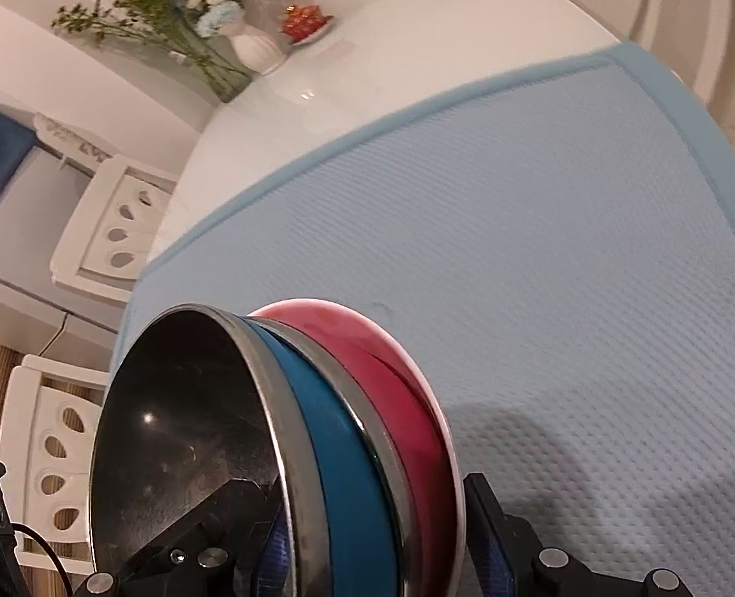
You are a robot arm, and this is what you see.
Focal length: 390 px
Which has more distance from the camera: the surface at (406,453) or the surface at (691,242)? surface at (691,242)
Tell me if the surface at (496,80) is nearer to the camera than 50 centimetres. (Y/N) Y
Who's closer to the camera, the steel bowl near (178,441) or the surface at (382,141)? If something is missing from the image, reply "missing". steel bowl near (178,441)
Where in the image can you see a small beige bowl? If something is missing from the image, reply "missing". missing
